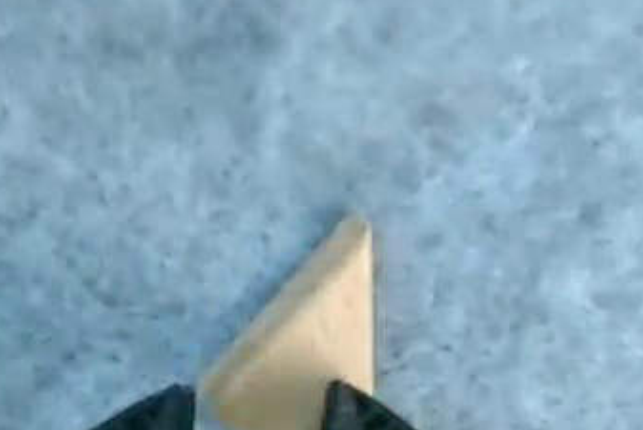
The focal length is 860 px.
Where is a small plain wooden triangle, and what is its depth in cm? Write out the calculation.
Position in the image: (310, 344)
Edge pixels: (267, 303), (375, 379)
Size in pixels = sqrt((375 - 267)**2 + (379 - 303)**2) = 132 px
Physical size ~ 1.9 cm
Distance = focal length * physical size / size in pixels = 860 * 1.9 / 132 = 12.4 cm
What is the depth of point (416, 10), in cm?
10.5
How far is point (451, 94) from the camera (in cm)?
10.9
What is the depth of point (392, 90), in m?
0.109
